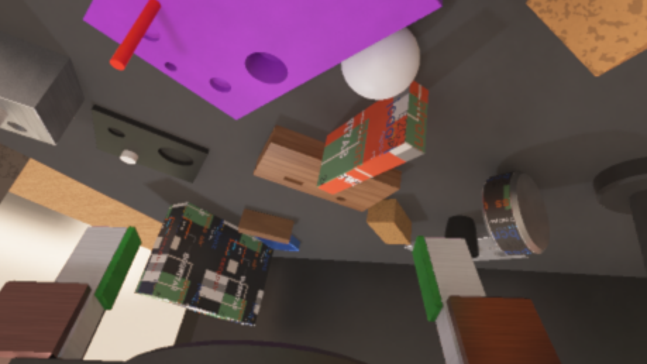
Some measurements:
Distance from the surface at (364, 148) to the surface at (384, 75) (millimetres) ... 96
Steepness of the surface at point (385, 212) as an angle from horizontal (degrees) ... 90
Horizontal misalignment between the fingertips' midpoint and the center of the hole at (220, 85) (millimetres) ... 117
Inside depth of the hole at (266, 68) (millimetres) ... 22
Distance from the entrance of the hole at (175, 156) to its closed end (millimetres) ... 7
